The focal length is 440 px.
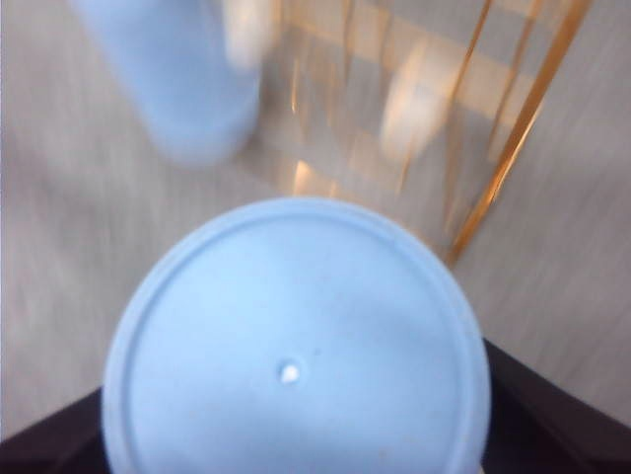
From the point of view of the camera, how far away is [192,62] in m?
0.241

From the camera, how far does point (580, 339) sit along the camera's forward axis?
276 millimetres

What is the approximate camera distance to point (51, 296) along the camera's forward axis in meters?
0.340

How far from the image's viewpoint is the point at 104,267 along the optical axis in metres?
0.340

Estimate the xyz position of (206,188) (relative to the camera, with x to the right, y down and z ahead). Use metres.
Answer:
(-0.091, -0.037, 0.346)

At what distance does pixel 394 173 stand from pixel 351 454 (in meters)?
0.274

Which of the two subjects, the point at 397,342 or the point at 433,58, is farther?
the point at 433,58

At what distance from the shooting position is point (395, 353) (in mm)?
72

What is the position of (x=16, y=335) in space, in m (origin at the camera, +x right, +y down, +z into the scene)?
(-0.231, 0.074, 0.335)

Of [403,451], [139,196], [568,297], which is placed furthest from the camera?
[139,196]

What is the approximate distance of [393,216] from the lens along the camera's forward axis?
0.316 meters

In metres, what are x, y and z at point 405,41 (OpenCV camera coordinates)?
(0.064, -0.152, 0.352)

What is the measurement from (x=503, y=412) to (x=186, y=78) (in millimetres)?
231

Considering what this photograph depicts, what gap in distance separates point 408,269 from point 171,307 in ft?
0.132

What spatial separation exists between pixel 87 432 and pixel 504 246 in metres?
0.278

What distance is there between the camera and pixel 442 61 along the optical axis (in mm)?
343

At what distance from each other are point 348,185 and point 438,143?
7.2 cm

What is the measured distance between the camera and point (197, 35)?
0.233m

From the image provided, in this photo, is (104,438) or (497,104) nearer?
(104,438)

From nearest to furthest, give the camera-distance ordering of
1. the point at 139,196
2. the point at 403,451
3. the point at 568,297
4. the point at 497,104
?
1. the point at 403,451
2. the point at 568,297
3. the point at 497,104
4. the point at 139,196

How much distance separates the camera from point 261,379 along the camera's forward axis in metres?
0.071

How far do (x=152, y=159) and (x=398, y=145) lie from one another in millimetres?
196

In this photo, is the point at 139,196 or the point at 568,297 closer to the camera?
the point at 568,297
